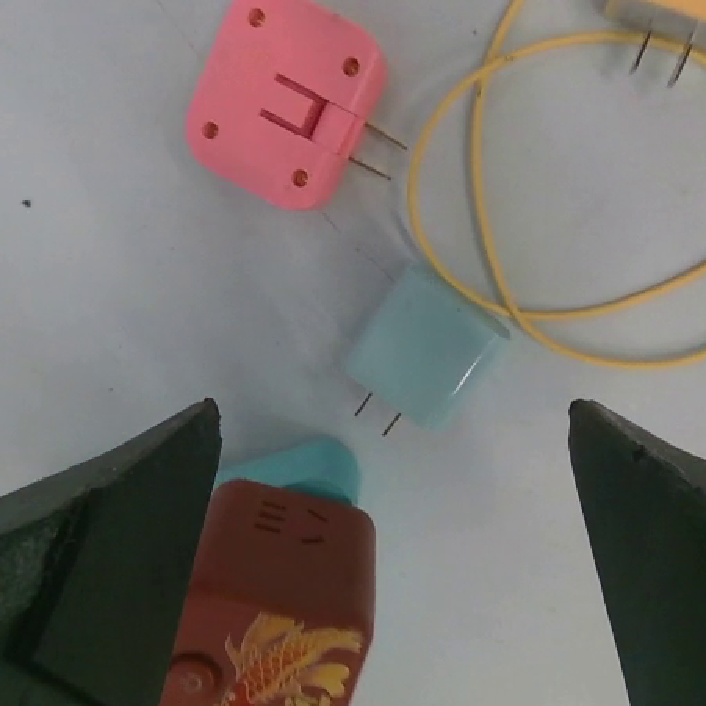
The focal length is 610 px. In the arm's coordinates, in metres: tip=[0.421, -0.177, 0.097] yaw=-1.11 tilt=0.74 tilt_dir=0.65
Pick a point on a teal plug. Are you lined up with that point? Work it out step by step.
Teal plug: pixel (428, 346)
Spot straight below the gripper: (424, 368)
Offset right in the picture ≈ 0.001 m
Offset up in the picture ≈ 0.007 m
Picture right, in the arm's axes = (cos(yaw), sin(yaw)) = (cos(-1.11), sin(-1.11)) = (0.445, -0.896)
Picture up, in the arm's axes = (-sin(yaw), cos(yaw)) = (0.896, 0.445)
Move = offset right × picture right + offset up × picture up = 0.001 × (0.445, -0.896) + 0.007 × (0.896, 0.445) = (0.007, 0.002) m
New position = tip + move = (0.421, -0.177) + (0.007, 0.002) = (0.428, -0.175) m
Length of the move = √(0.007² + 0.002²) = 0.007 m
Lined up (within 0.02 m)? 0.007 < 0.02, so yes
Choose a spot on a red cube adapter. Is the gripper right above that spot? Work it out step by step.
Red cube adapter: pixel (291, 80)
Spot straight below the gripper: (424, 368)
Offset right in the picture ≈ -0.045 m
Offset up in the picture ≈ 0.096 m
Picture right, in the arm's axes = (cos(yaw), sin(yaw)) = (cos(-1.11), sin(-1.11)) = (0.445, -0.896)
Picture up, in the arm's axes = (-sin(yaw), cos(yaw)) = (0.896, 0.445)
Move = offset right × picture right + offset up × picture up = -0.045 × (0.445, -0.896) + 0.096 × (0.896, 0.445) = (0.066, 0.083) m
New position = tip + move = (0.421, -0.177) + (0.066, 0.083) = (0.487, -0.094) m
Length of the move = √(0.066² + 0.083²) = 0.106 m
Lined up (within 0.02 m)? 0.106 ≥ 0.02, so no
